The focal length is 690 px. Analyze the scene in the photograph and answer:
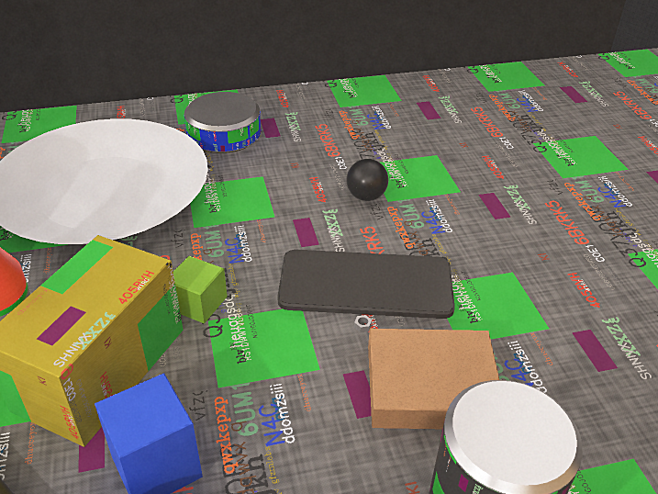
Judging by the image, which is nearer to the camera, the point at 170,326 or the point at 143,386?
the point at 143,386

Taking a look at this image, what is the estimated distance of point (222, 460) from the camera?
0.48m

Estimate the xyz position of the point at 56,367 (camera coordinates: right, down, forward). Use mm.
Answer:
(-174, 77, 443)

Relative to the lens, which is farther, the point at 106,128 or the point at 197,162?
the point at 106,128

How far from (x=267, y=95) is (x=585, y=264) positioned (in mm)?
444

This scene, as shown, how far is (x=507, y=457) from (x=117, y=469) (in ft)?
0.86

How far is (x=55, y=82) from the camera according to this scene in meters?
0.95

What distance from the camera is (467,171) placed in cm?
75.8

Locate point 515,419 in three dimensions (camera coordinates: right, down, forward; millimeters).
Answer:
(102, 95, 383)

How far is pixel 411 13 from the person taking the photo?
101.3 cm

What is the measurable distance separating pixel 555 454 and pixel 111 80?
81.2 cm

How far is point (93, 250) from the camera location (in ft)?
1.74

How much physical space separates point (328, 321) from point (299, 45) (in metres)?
0.55

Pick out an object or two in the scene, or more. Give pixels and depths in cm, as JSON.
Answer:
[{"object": "can", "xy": [504, 455], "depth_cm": 36.5}, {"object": "phone", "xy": [366, 284], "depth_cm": 60.9}, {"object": "plate", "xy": [95, 181], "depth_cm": 72.4}, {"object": "box", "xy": [84, 336], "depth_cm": 46.3}]

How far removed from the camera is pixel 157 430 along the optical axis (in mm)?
427

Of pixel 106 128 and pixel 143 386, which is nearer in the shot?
pixel 143 386

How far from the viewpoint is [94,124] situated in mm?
774

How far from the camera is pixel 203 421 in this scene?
0.51 meters
